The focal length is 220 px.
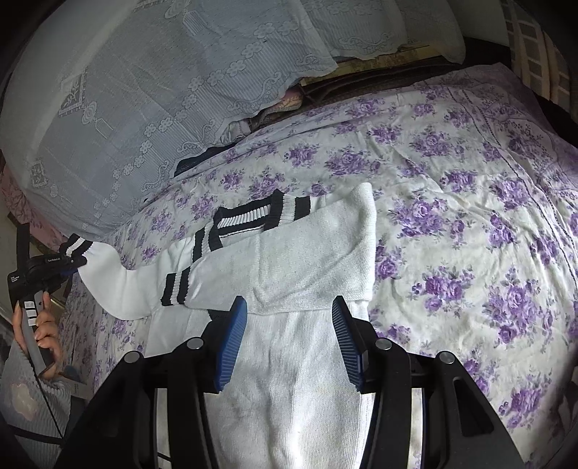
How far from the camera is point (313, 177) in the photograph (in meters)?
0.359

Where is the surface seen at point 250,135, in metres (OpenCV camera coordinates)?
(-0.107, -0.291, 0.533)

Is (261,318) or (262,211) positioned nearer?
(261,318)

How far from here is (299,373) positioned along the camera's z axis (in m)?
0.182

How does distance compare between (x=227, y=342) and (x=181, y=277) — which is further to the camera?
(x=181, y=277)

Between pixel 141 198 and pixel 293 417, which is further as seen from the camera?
pixel 141 198

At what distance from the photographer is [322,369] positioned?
18.0 centimetres

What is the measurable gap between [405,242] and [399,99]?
300 millimetres

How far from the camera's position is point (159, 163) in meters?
0.612

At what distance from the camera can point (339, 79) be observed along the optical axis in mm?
442

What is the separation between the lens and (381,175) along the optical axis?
0.947ft

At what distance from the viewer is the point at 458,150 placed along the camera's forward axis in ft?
0.842

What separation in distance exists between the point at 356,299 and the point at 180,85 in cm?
65.0

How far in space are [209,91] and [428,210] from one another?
1.891 feet

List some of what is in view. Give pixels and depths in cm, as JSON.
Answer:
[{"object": "white knit sweater", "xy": [289, 253], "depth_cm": 27.5}, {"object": "floral bedspread", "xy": [470, 217], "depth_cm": 19.7}]

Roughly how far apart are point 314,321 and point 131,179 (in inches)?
31.28

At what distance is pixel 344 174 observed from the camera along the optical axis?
1.090 ft

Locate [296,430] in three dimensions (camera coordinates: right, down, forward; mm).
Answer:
(5, 161, 144)
